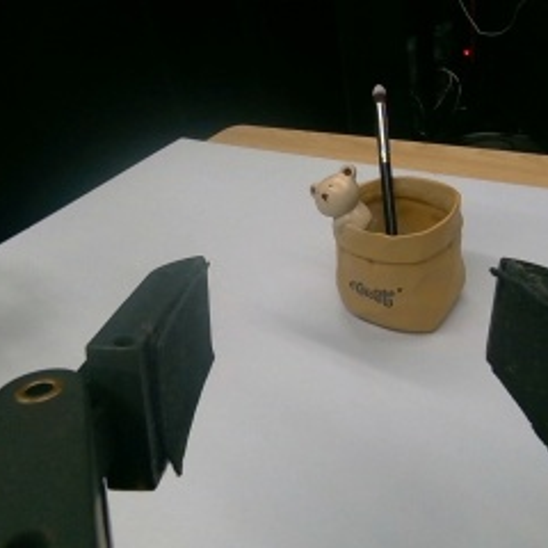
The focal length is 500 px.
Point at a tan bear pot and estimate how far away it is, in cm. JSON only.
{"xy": [400, 275], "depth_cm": 28.9}
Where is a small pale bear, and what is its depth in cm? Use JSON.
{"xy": [339, 204], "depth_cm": 28.7}
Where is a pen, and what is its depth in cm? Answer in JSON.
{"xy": [380, 90], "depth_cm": 32.6}
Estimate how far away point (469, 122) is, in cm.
198.6
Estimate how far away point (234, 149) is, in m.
0.641
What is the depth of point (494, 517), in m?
0.221
